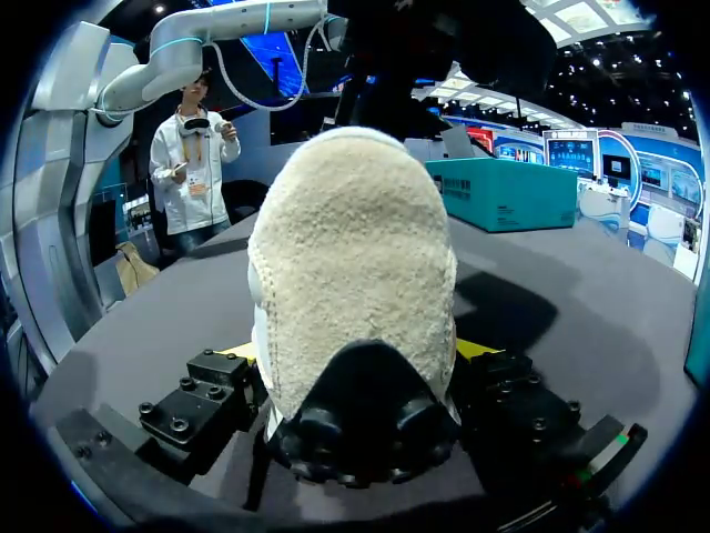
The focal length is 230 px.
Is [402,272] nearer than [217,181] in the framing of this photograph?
Yes

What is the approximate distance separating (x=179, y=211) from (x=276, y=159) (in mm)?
1680

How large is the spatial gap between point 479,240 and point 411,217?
0.35 meters

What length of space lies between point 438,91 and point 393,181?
6.40m

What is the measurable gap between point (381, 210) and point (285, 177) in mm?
30

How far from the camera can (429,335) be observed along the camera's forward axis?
0.211 feet

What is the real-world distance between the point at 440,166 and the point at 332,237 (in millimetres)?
596

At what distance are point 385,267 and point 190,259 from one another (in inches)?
18.09

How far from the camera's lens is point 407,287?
6.3 cm

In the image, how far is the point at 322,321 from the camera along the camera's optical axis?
0.201ft

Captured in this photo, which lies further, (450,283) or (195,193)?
(195,193)

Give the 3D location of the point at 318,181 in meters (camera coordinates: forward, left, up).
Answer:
(0.062, 0.011, 0.020)

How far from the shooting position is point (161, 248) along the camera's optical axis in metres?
2.42

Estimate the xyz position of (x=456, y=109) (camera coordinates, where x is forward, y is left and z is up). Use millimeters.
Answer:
(4672, -2389, 3621)

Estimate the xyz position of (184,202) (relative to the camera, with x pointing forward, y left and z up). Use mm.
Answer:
(902, 862, 260)

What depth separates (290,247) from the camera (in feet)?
0.21

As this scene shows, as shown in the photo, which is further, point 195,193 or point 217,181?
point 217,181

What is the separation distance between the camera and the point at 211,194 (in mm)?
1028

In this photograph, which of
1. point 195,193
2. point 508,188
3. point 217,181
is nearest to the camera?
point 508,188

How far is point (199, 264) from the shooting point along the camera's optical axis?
33.9cm

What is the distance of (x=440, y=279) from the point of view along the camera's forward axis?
0.07 metres

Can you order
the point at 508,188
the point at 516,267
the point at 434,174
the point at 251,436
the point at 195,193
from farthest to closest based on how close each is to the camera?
the point at 195,193, the point at 434,174, the point at 508,188, the point at 516,267, the point at 251,436

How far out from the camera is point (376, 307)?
62 millimetres
